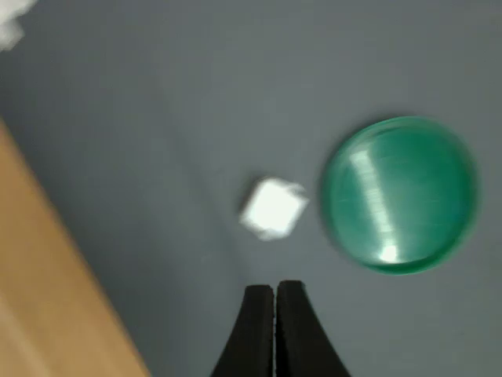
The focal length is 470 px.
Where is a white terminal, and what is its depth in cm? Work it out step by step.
Pixel: (273, 207)
Edges: (256, 236), (289, 181)
Span in pixels = sqrt((289 - 256)^2 + (236 - 181)^2) = 64 px
Real span ≈ 3.3 cm
Depth = focal length * real span / span in pixels = 470 * 3.3 / 64 = 24.2 cm
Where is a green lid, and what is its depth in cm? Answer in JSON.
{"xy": [400, 193], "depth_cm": 25.6}
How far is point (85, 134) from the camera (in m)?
0.23
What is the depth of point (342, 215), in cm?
25.2
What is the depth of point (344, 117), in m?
0.25
